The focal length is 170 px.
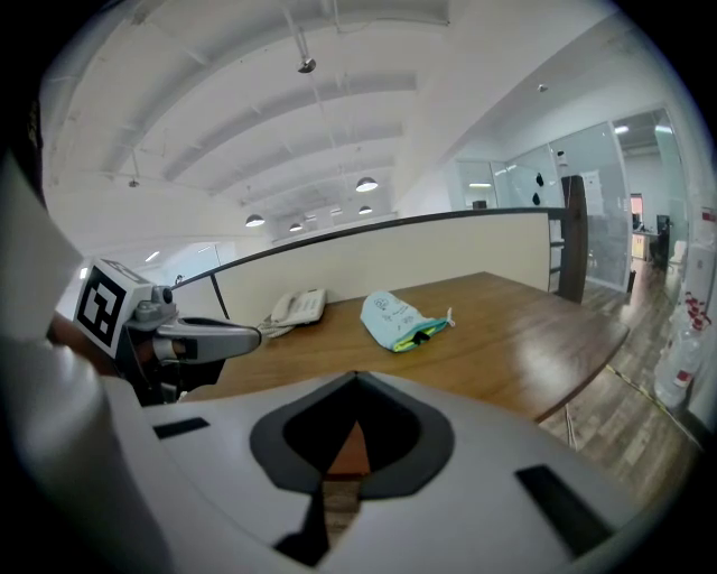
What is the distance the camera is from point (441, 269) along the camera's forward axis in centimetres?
66.9

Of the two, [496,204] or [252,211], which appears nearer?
[496,204]

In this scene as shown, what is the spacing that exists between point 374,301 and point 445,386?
0.28m

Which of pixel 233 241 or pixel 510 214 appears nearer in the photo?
pixel 510 214

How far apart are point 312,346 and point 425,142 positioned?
366.4 centimetres

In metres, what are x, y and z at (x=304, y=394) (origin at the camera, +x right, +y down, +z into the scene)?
(-0.028, 0.053, 0.073)

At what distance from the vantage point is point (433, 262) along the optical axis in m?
0.66

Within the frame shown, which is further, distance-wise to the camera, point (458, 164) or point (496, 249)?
point (458, 164)

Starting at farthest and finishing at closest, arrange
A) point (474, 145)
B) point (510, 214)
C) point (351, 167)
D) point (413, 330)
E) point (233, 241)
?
point (233, 241) > point (351, 167) > point (474, 145) > point (510, 214) > point (413, 330)

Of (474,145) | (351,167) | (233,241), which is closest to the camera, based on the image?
(474,145)

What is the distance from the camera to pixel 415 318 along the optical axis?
36.4 centimetres

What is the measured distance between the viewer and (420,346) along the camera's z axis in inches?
12.37

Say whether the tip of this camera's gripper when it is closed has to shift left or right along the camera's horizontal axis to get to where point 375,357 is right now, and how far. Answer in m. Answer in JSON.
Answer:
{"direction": "right", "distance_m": 0.036}

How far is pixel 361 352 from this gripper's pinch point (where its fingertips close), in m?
0.25

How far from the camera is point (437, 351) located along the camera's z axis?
28.9 cm

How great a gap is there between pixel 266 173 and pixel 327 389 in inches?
190.94

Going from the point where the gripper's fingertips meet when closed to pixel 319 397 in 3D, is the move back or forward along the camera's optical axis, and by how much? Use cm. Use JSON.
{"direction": "back", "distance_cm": 3.3}

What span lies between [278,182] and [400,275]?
4.64 m

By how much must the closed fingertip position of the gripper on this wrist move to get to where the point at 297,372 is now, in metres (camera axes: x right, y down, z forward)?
(-0.122, 0.122, 0.205)

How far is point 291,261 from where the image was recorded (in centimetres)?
65.4

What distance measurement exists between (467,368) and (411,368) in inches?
3.64

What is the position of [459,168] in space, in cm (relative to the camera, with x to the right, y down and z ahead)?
(204.2, -244.2, 277.4)

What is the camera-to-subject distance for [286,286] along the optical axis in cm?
68.0

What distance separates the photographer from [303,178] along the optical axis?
12.487 feet

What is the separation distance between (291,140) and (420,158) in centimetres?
264.1

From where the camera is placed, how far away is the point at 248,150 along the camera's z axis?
2.55 meters

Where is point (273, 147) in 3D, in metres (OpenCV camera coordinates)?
(-1.816, -2.918, 2.704)
